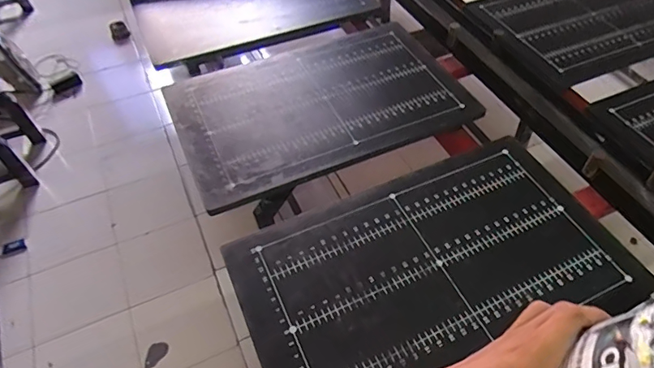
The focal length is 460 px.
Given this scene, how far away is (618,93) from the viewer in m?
0.935

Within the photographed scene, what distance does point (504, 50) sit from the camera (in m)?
1.006

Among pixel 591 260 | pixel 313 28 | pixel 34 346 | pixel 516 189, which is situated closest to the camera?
pixel 591 260

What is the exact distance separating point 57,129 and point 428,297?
7.927 feet

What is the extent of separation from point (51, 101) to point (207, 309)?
5.243ft

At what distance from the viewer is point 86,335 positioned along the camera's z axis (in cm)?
154.9

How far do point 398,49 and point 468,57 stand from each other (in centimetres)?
16.3

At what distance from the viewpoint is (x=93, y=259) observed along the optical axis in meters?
1.800

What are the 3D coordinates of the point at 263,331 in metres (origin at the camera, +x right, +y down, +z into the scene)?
(-0.091, 0.216, 0.673)

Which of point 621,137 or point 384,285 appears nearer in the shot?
point 384,285

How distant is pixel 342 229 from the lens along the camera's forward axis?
2.561ft

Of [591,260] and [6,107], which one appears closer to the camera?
[591,260]

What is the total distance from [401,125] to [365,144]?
89mm

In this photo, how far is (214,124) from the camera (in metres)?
0.972

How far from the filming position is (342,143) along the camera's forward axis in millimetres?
907

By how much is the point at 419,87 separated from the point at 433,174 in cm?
25.9

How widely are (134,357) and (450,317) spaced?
1.227 m

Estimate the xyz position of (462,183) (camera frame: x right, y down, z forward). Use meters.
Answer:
(0.247, -0.001, 0.815)

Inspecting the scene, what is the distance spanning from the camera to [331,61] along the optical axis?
1.061 metres

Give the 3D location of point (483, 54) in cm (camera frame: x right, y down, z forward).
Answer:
(34.2, -27.9, 98.6)

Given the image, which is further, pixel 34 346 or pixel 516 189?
pixel 34 346

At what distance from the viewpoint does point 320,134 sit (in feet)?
3.014

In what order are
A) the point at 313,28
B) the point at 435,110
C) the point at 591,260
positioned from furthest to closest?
the point at 313,28 > the point at 435,110 > the point at 591,260
